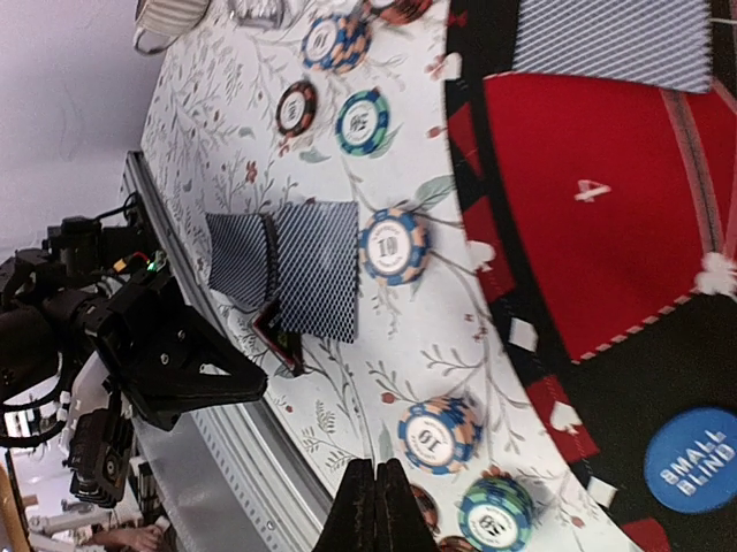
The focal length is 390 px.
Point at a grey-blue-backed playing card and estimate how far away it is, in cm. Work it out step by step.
Location: (318, 232)
Edges: (317, 202), (317, 335)
Size in pixels = 335 - 202 = 133 px
True size: about 8.6 cm
Distance from the camera = focal length * true size / size in pixels = 390 * 8.6 / 133 = 25.2 cm
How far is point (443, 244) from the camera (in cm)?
19.0
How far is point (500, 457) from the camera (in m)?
0.173
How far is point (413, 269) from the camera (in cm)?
19.0
